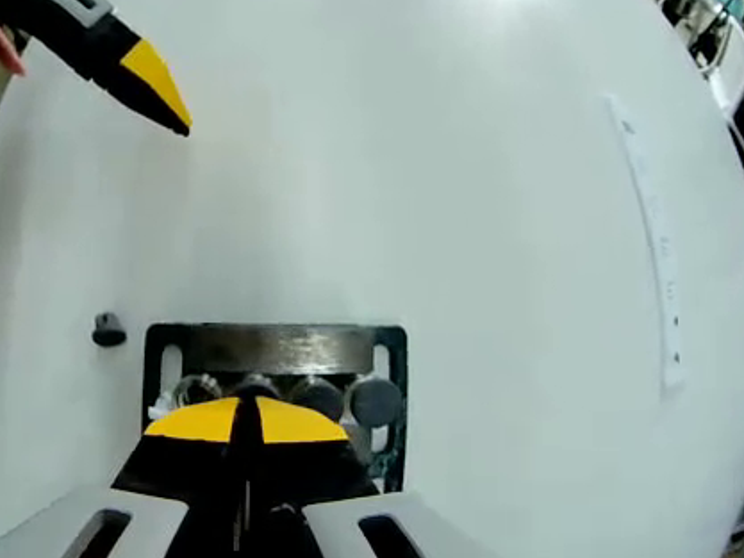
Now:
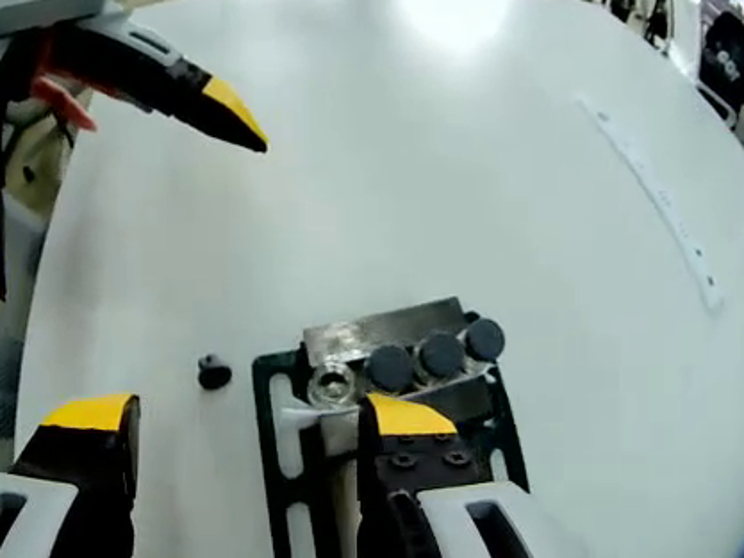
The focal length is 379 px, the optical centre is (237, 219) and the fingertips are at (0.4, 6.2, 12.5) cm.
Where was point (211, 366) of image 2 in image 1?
[106, 328]
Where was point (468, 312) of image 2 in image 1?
[377, 349]
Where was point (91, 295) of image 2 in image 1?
[16, 228]
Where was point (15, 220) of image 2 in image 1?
out of view
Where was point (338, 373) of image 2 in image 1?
[206, 389]
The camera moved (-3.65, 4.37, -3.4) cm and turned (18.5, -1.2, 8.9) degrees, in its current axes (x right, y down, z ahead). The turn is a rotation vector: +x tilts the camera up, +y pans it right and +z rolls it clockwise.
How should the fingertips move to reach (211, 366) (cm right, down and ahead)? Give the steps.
In image 1: (106, 328)
Lens distortion: small
With the camera's turn undone = (106, 328) rotated by (-18.5, 1.2, -8.9) degrees = (125, 501)
Parallax in y = 501 - 366 = 135 px
Pixels from centre = 501 - 219 = 282 px
Depth = (focal length * move down - pixels from centre * move ahead) / parallax = (379 * 4.37 - 282 * (-3.4)) / 135 = (1656.23 - (-958.8)) / 135 = 2615.03 / 135 = 19.4 cm
Right of the camera ~ -1.4 cm
Down from the camera ~ 8.0 cm
Offset = (right, down, depth) - fingertips = (-1.4, 8.0, 19.4) - (0.4, 6.2, 12.5) = (-1.8, 1.8, 6.9) cm
If I closed now, would that point be between the fingertips? no
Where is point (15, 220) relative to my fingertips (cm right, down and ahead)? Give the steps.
In image 1: out of view, so can't triangulate
Estimated depth ~ 27.5 cm
Right of the camera ~ -18.4 cm
Down from the camera ~ 0.1 cm
Offset = (right, down, depth) - fingertips = (-18.4, 0.1, 27.5) - (0.4, 6.2, 12.5) = (-18.8, -6.1, 15.0) cm
If I closed now, would that point be between the fingertips? no
